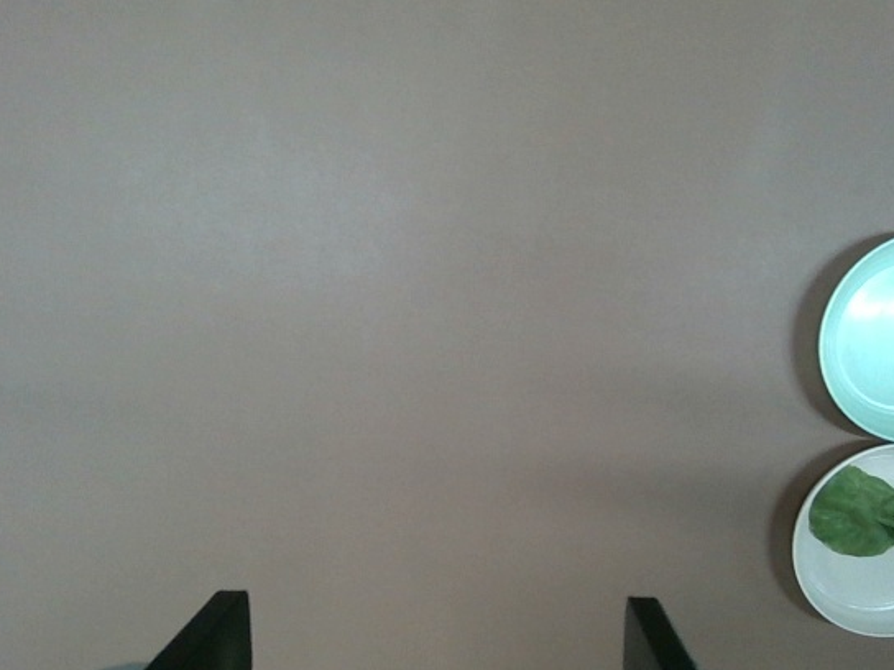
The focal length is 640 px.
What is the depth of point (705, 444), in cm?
62.5
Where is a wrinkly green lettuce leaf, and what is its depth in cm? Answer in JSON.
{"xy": [861, 516], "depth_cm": 61.2}
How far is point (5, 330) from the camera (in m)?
0.614
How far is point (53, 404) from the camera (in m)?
0.625
